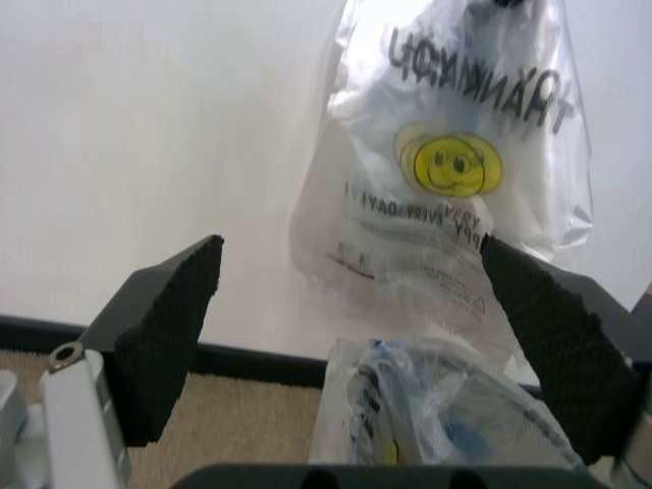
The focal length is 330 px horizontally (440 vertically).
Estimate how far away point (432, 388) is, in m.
0.317
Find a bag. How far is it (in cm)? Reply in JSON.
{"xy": [453, 143], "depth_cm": 42.4}
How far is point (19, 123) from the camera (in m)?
0.388
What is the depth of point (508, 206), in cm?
40.3
